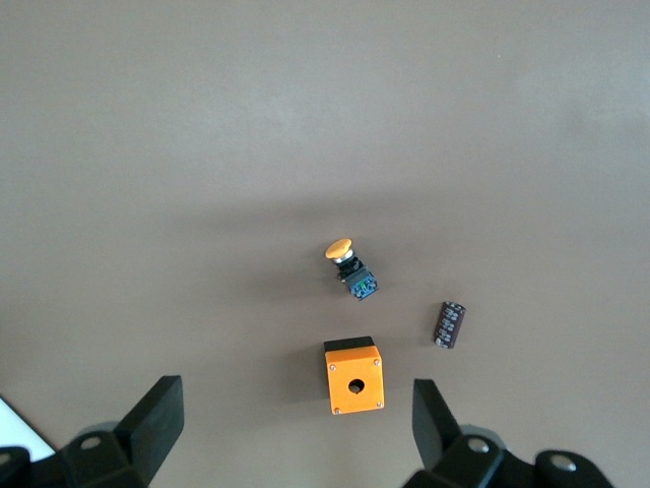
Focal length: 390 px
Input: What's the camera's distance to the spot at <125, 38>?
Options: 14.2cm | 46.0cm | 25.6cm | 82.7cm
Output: 46.0cm
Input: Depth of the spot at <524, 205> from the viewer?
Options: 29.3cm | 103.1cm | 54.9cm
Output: 54.9cm
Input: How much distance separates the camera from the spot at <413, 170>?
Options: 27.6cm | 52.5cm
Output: 52.5cm
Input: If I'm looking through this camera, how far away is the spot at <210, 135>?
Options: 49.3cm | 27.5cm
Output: 49.3cm
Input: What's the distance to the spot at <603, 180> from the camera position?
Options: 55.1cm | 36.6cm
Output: 55.1cm
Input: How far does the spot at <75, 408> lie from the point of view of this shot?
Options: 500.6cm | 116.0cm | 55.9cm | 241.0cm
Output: 55.9cm
